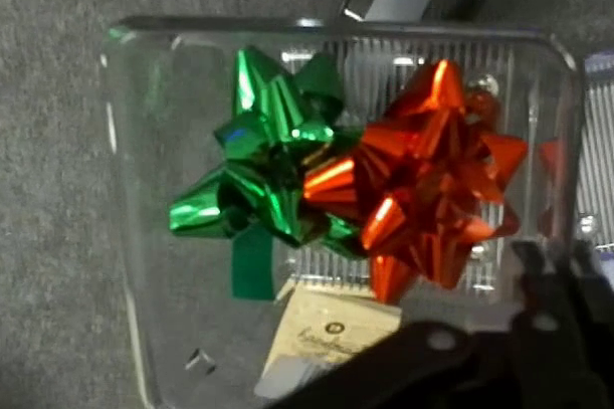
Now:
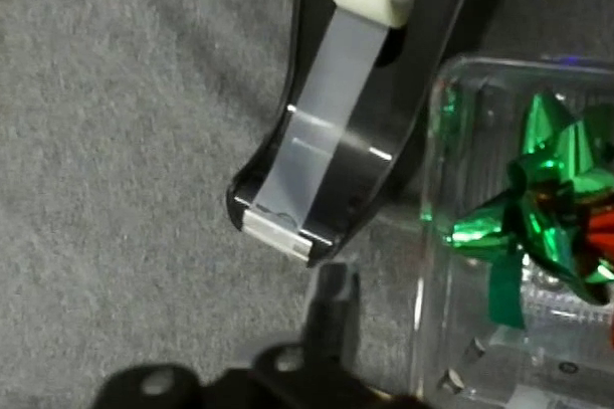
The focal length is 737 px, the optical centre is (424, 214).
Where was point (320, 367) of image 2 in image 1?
on the gripper
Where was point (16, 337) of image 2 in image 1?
out of view
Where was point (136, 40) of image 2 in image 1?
out of view
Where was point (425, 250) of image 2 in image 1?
hidden
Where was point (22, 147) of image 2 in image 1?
out of view
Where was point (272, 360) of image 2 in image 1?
on the gripper
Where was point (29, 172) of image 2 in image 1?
out of view
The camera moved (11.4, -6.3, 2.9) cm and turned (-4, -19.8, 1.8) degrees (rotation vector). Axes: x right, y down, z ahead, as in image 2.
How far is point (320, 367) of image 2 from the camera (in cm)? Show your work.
Same point in image 1: it moves with the camera, so can't triangulate
Depth ≈ 11.4 cm
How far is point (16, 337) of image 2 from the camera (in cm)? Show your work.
Same point in image 1: out of view, so can't triangulate
Depth ≈ 39.4 cm
